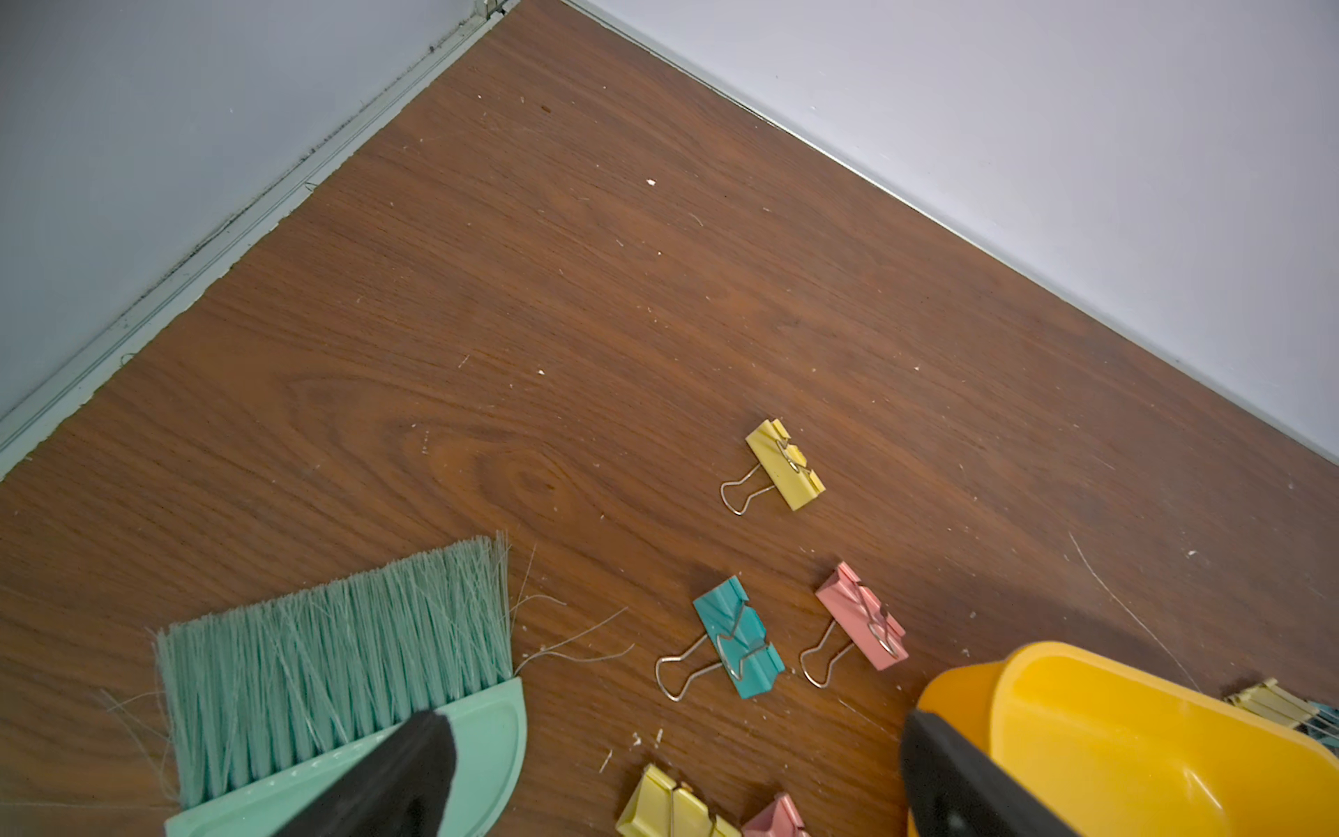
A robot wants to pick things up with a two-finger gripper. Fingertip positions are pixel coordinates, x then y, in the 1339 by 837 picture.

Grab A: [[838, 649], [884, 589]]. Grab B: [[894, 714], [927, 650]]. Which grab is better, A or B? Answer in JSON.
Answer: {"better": "A", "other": "misses"}

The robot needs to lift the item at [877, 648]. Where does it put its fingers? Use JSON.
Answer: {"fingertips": [[835, 647], [881, 583]]}

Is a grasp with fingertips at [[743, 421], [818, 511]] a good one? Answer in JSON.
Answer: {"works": true}

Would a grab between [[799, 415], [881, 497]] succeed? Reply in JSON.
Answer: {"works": false, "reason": "misses"}

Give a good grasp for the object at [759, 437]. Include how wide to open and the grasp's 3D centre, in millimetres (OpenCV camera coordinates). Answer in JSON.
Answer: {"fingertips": [[746, 423], [815, 508]], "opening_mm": 64, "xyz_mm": [68, 9, 292]}

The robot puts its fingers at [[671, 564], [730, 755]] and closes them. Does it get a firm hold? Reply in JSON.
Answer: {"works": false, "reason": "slips"}

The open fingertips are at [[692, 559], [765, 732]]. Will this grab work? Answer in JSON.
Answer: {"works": true}

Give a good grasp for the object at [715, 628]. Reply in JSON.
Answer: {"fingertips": [[702, 551], [770, 732]]}

